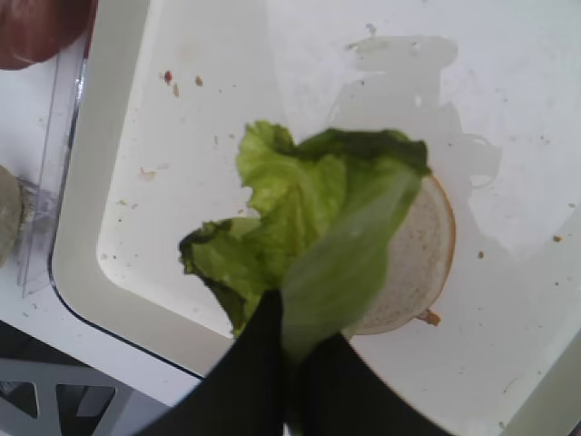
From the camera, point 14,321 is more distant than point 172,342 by 0.047 m.
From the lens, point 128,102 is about 0.215 m away.
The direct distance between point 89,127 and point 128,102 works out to 0.023 m.
